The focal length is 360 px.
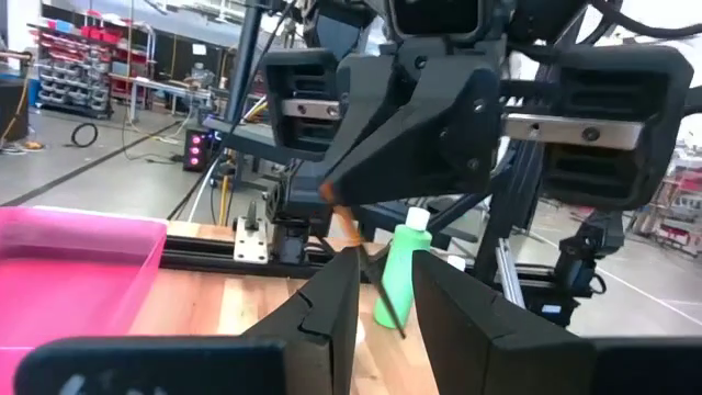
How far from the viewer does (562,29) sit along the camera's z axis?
19.1 cm

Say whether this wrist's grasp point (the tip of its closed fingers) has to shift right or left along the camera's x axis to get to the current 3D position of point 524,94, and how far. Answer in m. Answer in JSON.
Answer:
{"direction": "right", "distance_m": 0.062}

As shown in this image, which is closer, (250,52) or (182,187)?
(250,52)

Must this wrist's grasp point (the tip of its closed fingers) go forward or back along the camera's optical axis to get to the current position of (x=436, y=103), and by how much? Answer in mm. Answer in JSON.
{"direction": "forward", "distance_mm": 27}

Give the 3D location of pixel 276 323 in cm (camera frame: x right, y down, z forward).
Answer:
(-1.4, 2.1, 6.2)

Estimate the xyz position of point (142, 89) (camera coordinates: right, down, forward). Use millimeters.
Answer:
(-2955, -1551, 4908)

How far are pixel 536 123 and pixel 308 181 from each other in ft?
1.24

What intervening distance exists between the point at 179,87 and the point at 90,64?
1044mm

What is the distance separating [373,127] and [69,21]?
5.90 m

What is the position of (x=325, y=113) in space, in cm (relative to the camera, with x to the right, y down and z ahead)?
(-1.6, -4.9, 19.8)

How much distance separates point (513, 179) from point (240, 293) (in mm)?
463

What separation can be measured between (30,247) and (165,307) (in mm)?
197

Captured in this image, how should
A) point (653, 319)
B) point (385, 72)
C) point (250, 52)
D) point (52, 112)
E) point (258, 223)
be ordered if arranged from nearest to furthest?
point (385, 72) → point (258, 223) → point (250, 52) → point (653, 319) → point (52, 112)

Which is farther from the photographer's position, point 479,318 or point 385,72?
point 385,72

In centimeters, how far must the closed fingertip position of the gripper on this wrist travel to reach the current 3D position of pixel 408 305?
39.7

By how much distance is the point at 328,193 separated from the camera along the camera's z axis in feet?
0.37

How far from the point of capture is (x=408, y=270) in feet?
1.52

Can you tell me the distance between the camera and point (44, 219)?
43.8cm

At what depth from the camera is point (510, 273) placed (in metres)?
0.60

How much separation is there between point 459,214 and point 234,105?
72.5 cm

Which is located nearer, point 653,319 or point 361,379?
point 361,379

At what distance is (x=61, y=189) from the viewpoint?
2.64m

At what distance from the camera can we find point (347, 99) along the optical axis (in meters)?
0.17

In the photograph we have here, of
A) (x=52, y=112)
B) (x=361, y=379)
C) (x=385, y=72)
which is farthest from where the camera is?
(x=52, y=112)

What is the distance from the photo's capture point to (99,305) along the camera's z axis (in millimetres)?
390

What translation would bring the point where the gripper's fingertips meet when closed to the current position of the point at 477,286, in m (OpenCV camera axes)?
(0.017, 0.000, -0.032)

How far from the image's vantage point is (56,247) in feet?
1.47
